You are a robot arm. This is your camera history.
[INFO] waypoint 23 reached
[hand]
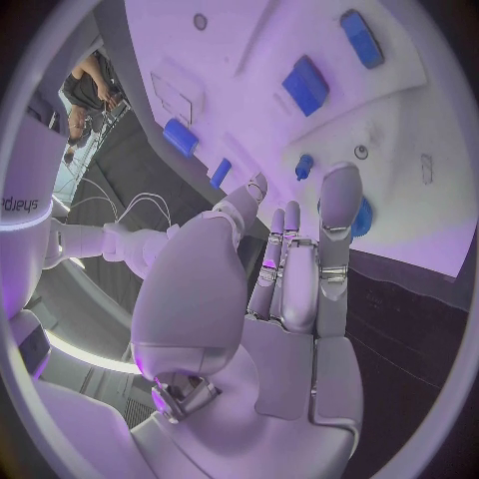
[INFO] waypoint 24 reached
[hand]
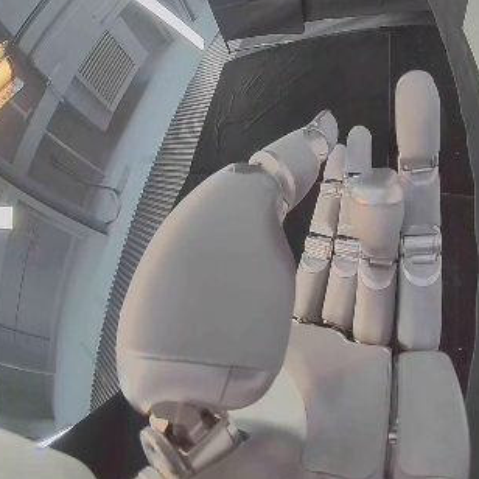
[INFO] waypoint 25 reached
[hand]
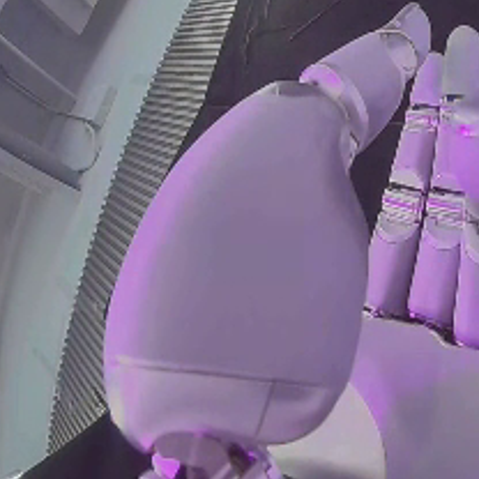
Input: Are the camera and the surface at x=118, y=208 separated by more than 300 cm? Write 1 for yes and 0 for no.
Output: 0
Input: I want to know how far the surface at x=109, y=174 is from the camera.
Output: The surface at x=109, y=174 sits about 151.2 cm away.
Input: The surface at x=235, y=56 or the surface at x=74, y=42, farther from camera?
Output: The surface at x=74, y=42.
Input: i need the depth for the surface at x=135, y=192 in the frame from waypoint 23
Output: Close to 103.2 cm.
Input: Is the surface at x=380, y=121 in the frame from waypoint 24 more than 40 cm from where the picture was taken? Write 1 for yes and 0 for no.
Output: 1
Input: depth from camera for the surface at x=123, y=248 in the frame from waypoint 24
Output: I'd say 141.3 cm.
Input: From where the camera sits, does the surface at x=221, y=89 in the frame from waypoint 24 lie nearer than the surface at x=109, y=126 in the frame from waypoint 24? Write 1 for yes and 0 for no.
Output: 1
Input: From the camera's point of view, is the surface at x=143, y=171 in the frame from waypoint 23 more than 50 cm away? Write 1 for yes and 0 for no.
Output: 1
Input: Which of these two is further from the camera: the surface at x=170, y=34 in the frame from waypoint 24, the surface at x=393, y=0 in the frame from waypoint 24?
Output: The surface at x=170, y=34 in the frame from waypoint 24 is the farther one.
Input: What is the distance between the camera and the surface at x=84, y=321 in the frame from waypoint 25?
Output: 146.4 cm, roughly.
